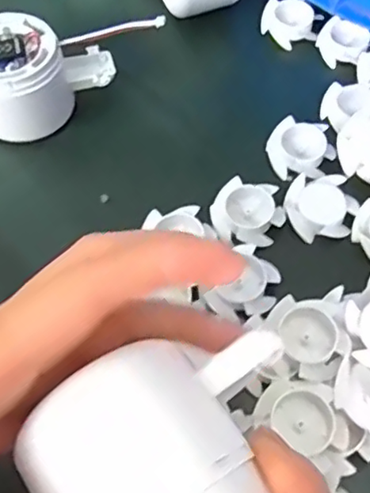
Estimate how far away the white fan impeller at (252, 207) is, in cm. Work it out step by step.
Edge pixels: (212, 203), (284, 222)
Actual size: about 4.2 cm
Apparent size = sqrt((284 - 212)^2 + (222 - 203)^2) = 74 px
Focal length: about 590 px
Depth = focal length * actual size / apparent size = 590 * 4.2 / 74 = 33.5 cm
